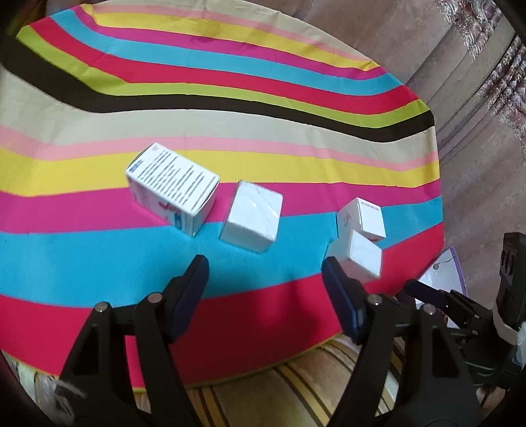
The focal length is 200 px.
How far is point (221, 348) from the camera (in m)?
0.121
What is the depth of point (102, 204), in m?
0.137
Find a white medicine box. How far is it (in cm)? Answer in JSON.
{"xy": [251, 224], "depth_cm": 14.7}
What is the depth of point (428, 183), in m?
0.379
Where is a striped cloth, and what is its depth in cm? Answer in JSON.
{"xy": [240, 86], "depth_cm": 31.6}
